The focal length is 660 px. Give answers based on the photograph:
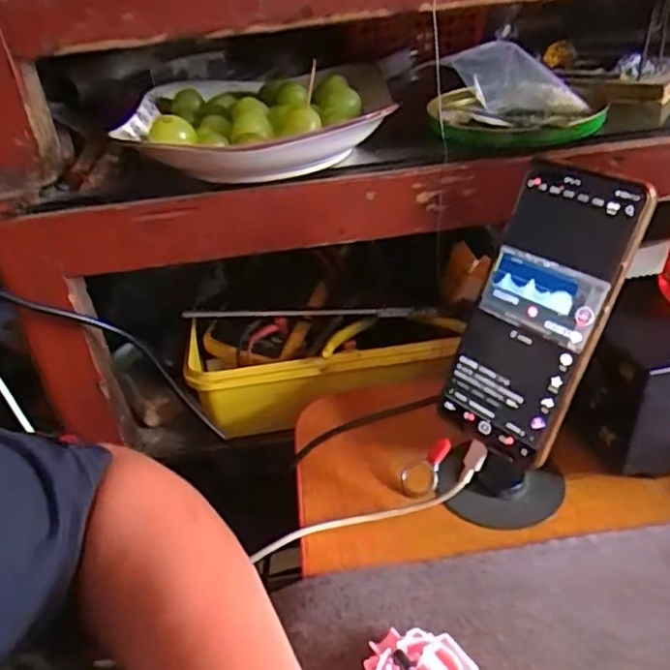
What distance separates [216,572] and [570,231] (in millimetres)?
256

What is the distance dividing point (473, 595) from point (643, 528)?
11.6 cm

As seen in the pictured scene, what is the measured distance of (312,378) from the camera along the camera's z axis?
0.56 m

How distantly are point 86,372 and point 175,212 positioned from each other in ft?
0.51

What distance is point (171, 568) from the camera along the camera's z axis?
292 mm

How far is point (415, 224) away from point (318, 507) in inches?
8.28

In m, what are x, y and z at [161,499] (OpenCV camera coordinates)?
(-0.087, 0.082, 0.328)

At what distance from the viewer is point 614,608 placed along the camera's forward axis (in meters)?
0.35

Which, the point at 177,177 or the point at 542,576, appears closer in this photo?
the point at 542,576

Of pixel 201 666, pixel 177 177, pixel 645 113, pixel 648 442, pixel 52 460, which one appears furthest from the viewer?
pixel 645 113

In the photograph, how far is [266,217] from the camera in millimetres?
452

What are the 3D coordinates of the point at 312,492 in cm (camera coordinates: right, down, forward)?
(-1.5, 10.7, 44.7)

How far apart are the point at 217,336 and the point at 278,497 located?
0.543 feet

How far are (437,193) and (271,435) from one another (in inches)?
10.26

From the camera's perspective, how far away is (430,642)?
0.32 meters

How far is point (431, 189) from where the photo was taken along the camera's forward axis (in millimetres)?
461

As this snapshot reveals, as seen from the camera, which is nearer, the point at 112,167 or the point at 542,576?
the point at 542,576

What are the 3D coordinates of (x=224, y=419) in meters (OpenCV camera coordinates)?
(-0.097, 0.074, 0.574)

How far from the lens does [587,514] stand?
405mm

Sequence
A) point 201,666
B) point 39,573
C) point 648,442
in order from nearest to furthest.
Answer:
point 201,666
point 39,573
point 648,442

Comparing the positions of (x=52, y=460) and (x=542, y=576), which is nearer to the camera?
(x=52, y=460)

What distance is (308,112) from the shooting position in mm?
466

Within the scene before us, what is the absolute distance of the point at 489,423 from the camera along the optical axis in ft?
1.28
